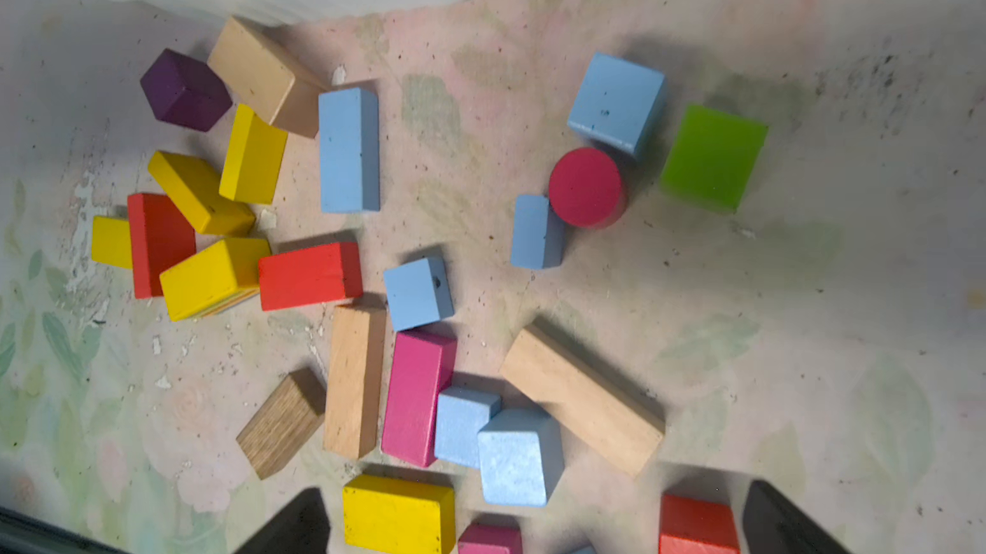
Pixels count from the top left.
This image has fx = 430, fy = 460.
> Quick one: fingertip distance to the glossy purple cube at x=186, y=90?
28.9 cm
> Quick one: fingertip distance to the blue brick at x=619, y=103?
13.6 cm
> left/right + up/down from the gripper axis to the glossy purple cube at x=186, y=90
left 20.0 cm / up 5.7 cm
